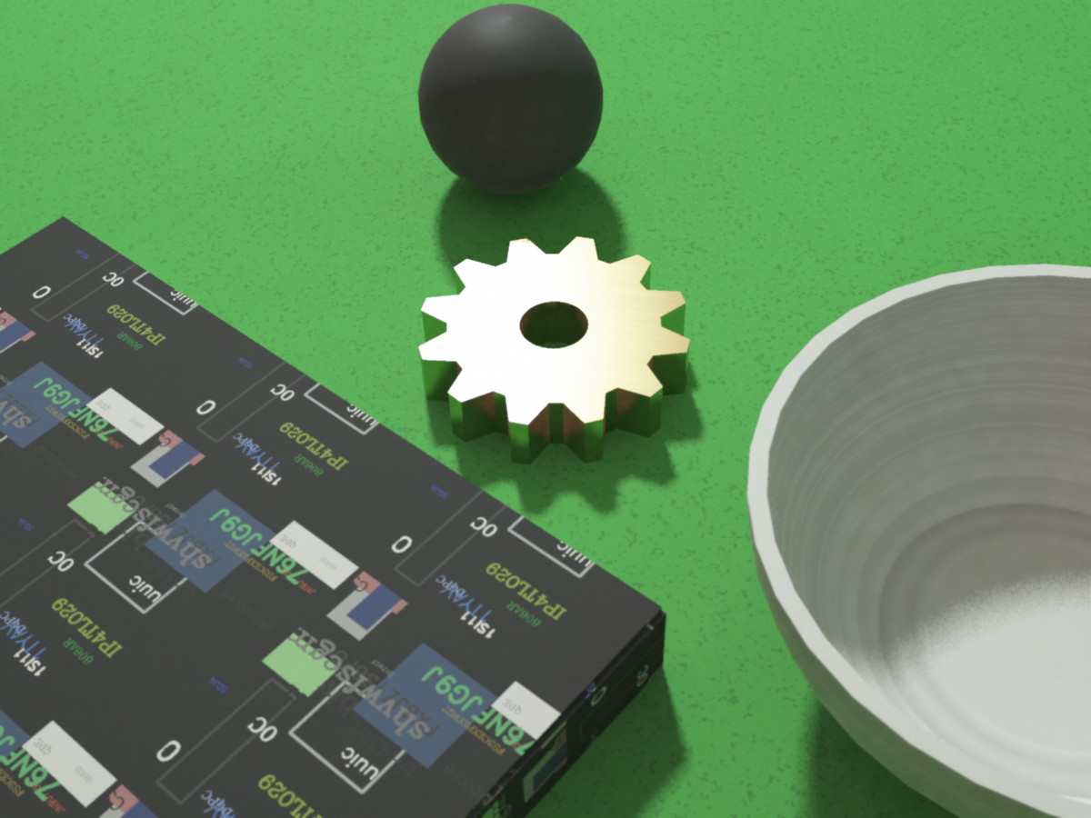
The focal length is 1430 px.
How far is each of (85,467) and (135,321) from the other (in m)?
0.039

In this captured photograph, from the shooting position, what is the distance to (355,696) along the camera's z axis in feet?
0.746

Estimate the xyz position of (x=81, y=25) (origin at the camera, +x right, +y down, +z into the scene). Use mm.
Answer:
(-129, -106, 396)

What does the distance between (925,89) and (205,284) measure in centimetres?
18.7

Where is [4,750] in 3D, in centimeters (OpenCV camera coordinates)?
(-8.4, 5.3, 22.2)

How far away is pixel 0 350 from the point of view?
284 millimetres

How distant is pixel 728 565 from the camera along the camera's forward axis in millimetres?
264

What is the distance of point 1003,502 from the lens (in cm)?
26.7

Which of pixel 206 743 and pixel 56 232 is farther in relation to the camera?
pixel 56 232

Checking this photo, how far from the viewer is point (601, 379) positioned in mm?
281

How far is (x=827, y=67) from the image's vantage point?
1.225ft

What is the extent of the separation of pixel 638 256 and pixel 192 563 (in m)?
0.117

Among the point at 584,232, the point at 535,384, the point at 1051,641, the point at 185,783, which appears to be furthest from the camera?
the point at 584,232

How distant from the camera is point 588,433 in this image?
0.276 metres

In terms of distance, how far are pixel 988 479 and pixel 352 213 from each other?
15.8 cm

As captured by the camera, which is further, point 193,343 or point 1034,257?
point 1034,257

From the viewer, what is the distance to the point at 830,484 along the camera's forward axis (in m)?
0.254
